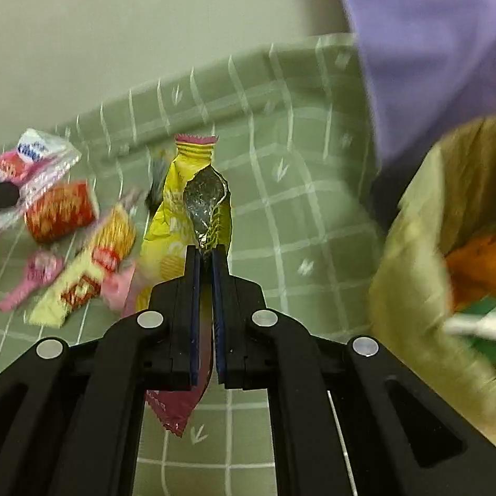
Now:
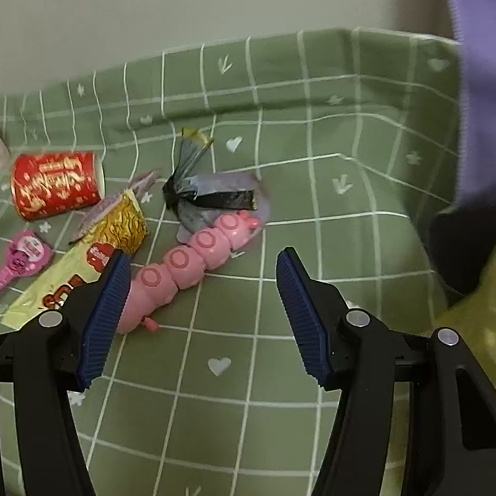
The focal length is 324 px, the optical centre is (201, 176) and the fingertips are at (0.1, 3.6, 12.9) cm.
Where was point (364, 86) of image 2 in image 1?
[292, 90]
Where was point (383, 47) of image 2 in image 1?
[297, 55]
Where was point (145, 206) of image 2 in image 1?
[133, 216]
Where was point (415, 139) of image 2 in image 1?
[343, 124]
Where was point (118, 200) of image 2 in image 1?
[110, 213]
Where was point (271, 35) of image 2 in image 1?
[209, 63]
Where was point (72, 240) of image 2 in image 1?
[78, 250]
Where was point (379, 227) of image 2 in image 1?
[318, 200]
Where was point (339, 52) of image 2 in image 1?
[263, 65]
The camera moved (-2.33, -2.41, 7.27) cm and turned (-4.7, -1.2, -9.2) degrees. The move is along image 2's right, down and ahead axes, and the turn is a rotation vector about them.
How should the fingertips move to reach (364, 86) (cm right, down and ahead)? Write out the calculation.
In image 1: (292, 90)
Lens distortion: too large to triangulate
Estimated depth ≈ 25.1 cm
Right of the camera ≈ 14.4 cm
Down from the camera ≈ -7.9 cm
Offset = (right, down, depth) − fingertips = (14.4, -7.9, 25.1) − (0.1, 3.6, 12.9) = (14.3, -11.5, 12.2) cm
Between the fingers? no
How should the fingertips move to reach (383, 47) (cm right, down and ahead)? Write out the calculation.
In image 1: (297, 55)
Lens distortion: too large to triangulate
Estimated depth ≈ 21.3 cm
Right of the camera ≈ 14.5 cm
Down from the camera ≈ -10.3 cm
Offset = (right, down, depth) − fingertips = (14.5, -10.3, 21.3) − (0.1, 3.6, 12.9) = (14.4, -13.9, 8.4) cm
Between the fingers? no
